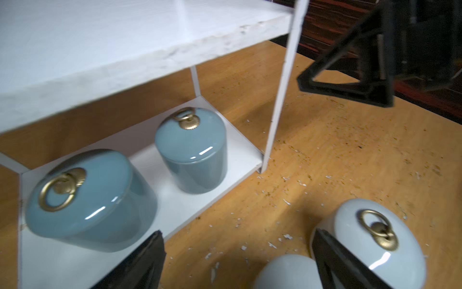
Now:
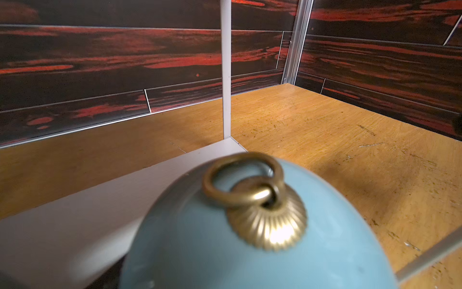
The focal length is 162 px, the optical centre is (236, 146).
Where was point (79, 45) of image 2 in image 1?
hidden
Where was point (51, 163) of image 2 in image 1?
[82, 121]
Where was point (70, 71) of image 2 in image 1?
hidden
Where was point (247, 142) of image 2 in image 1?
[216, 98]
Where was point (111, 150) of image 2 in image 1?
[119, 110]
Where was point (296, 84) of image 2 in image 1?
hidden
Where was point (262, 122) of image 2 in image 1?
[229, 80]
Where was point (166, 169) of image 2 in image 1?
[161, 119]
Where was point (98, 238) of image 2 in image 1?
[134, 152]
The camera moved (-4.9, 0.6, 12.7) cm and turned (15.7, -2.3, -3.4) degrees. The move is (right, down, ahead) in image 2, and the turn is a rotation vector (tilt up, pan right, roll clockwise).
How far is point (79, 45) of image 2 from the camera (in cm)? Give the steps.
Match in image 1: hidden, so can't triangulate
Depth by eye ≈ 26.9 cm
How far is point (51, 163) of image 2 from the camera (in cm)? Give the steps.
Match in image 1: (82, 121)
Lens distortion: small
With the camera's turn undone = (82, 121) rotated by (-15.7, 2.3, 3.4) degrees = (96, 157)
Shift in x = 96 - 51 = 45 px
Pixels from centre = 96 - 236 = -140 px
Depth = (focal length × move right - pixels from centre × move ahead) / shift = (162 × (-4.9) - (-140) × 12.7) / 45 = (-793.8 - (-1778)) / 45 = 984.2 / 45 = 21.9 cm
